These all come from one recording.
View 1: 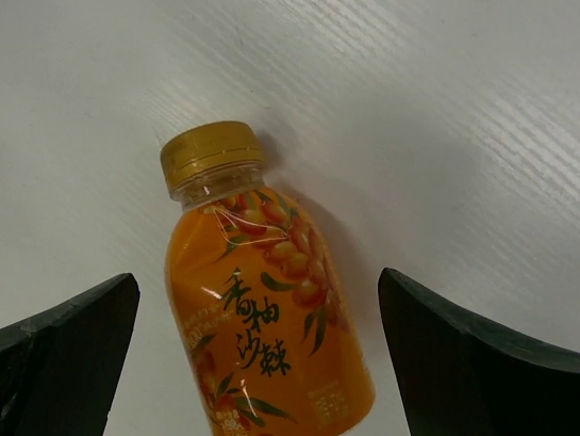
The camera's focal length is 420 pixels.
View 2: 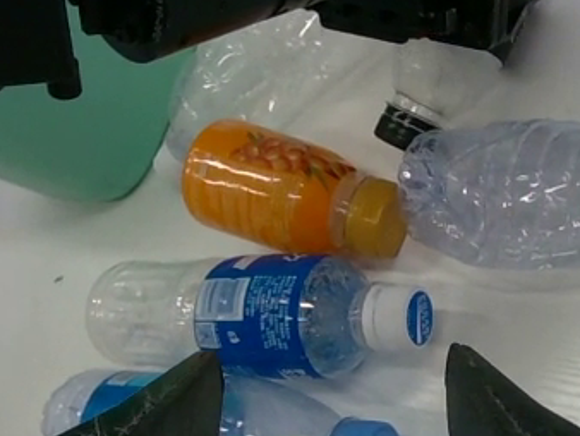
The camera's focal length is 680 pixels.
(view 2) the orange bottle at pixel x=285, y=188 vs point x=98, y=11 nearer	Point x=98, y=11
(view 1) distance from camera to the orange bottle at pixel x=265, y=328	12.7 cm
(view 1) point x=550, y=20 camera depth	14.4 cm
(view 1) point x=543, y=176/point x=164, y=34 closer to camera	Point x=543, y=176
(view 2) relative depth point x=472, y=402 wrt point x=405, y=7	-15.6 cm
